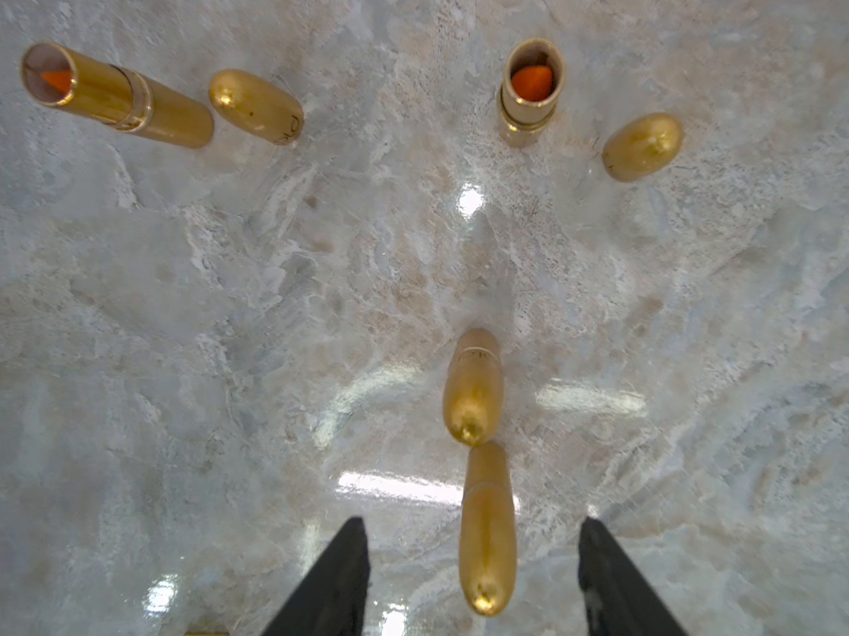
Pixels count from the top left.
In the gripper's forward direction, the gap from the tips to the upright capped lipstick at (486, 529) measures 1.1 inches.
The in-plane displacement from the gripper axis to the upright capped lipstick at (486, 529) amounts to 0.1 inches right and 1.4 inches down.
